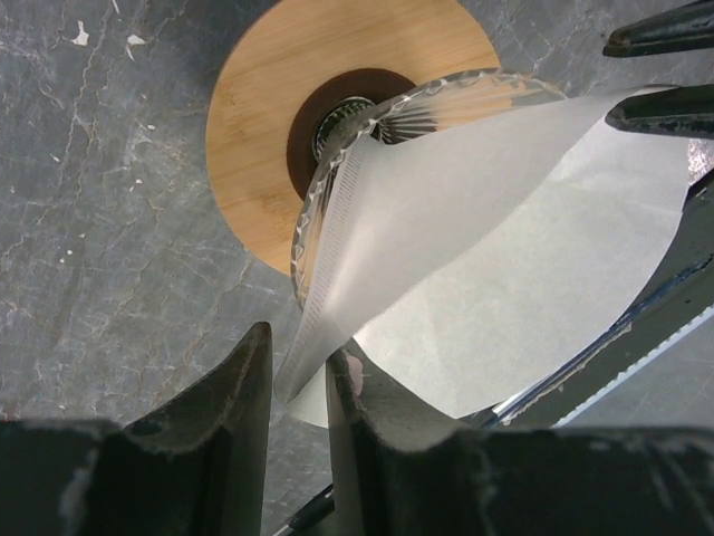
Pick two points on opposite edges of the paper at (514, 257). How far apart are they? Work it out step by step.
True span ~ 10.4 cm
Edges: (309, 295), (675, 229)
Span in pixels = sqrt((675 - 309)**2 + (295 - 229)**2) = 372 px
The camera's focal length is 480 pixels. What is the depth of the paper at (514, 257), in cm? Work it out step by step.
Depth = focal length * true span / span in pixels = 480 * 10.4 / 372 = 13.4 cm
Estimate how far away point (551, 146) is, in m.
0.107
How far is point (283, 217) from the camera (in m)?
0.192
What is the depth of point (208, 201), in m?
0.283
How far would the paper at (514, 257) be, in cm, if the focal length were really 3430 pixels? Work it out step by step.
Depth = focal length * true span / span in pixels = 3430 * 10.4 / 372 = 95.9 cm
